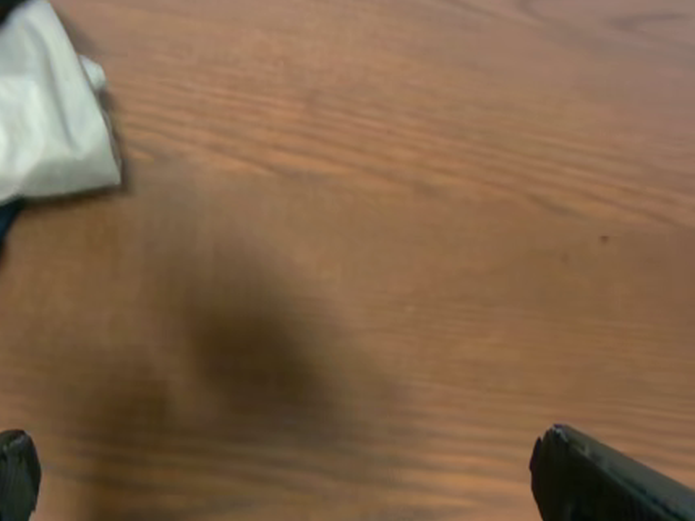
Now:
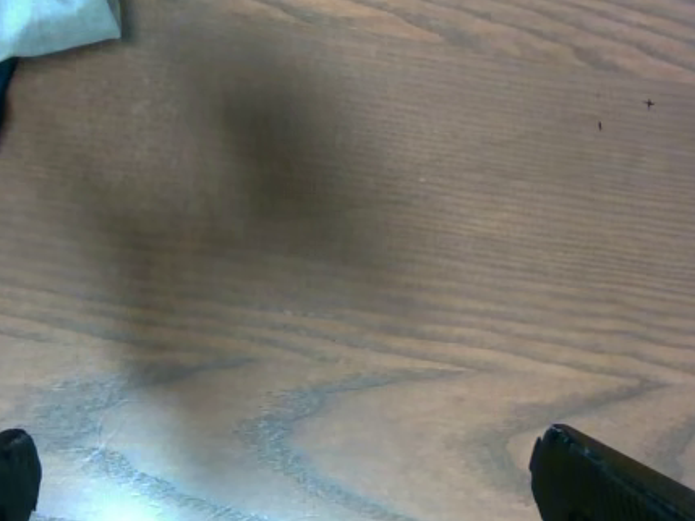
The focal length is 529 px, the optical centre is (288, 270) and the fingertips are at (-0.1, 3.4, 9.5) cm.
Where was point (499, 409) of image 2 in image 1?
out of view
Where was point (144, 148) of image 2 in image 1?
[134, 287]
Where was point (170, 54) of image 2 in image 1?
[164, 204]
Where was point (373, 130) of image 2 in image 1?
[357, 266]
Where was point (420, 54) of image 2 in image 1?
[393, 202]
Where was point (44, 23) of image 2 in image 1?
[53, 165]
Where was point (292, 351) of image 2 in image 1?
[291, 490]
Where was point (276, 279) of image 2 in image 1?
[268, 412]
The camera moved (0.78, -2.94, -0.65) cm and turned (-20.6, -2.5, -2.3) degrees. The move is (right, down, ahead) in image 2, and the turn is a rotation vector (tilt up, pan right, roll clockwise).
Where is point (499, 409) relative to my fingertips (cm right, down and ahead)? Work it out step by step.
Match in image 1: out of view, so can't triangulate
Depth ~ 26.0 cm
Right of the camera = (x - centre x) * depth / focal length = (499 - 288) * 26.0 / 529 = 10.4 cm
Down from the camera = (y - centre y) * depth / focal length = (409 - 270) * 26.0 / 529 = 6.8 cm
From the fingertips = (right, down, depth) - fingertips = (10.4, 6.8, 26.0) - (-0.1, 3.4, 9.5) = (10.5, 3.4, 16.5) cm
If I closed now, would that point be between the fingertips? no
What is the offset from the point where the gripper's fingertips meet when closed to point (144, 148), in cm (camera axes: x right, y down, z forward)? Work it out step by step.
Match in image 1: (134, 287)
Lens distortion: small
Without the rotation = (134, 287) rotated by (20.6, 2.5, 2.3) degrees = (154, 85)
Parallax in y = 85 - 148 = -63 px
Pixels from centre = 85 - 270 = -185 px
Depth = (focal length * move down - pixels from centre * move ahead) / parallax = (529 * (-2.94) - (-185) * (-0.65)) / (-63) = (-1555.26 - 120.25) / (-63) = -1675.51 / (-63) = 26.6 cm
Right of the camera = (x - centre x) * depth / focal length = (144 - 288) * 26.6 / 529 = -7.2 cm
Down from the camera = (y - centre y) * depth / focal length = (148 - 270) * 26.6 / 529 = -6.1 cm
From the fingertips = (right, down, depth) - fingertips = (-7.2, -6.1, 26.6) - (-0.1, 3.4, 9.5) = (-7.1, -9.5, 17.1) cm
If I closed now, would that point be between the fingertips? no
